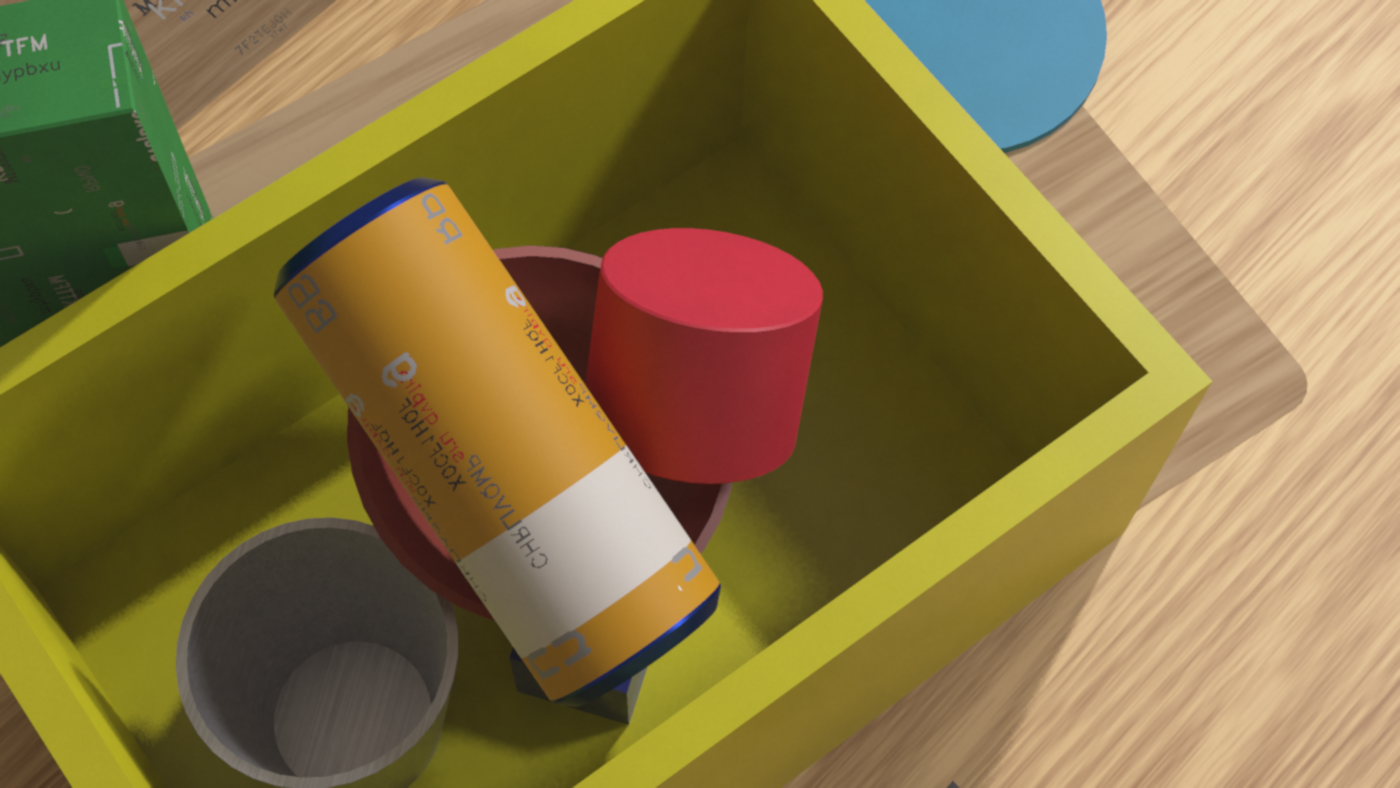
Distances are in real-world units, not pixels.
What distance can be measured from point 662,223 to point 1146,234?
0.17 m

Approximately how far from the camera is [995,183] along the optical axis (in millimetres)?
589

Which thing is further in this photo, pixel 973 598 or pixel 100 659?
pixel 100 659

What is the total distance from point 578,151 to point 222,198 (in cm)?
13.9

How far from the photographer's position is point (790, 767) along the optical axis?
62.3cm

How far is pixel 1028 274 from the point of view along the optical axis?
595 mm

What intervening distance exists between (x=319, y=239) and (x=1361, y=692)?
1.162 ft

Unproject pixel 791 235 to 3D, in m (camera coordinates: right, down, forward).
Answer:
(0.031, -0.054, 0.714)

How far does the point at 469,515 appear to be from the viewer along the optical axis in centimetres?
52.2

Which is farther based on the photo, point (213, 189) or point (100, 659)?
point (213, 189)

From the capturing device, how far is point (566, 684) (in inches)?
20.73

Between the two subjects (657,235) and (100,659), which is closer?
(657,235)

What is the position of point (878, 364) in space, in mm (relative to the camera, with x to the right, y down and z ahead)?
(59, -10, 695)

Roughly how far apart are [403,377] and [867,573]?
0.20 metres

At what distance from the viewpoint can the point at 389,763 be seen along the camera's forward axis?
563mm

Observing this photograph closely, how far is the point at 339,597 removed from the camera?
0.62m

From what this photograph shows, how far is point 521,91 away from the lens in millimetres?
608

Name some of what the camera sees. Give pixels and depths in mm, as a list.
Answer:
- cylinder (703,352): 536 mm
- cup (318,659): 648 mm
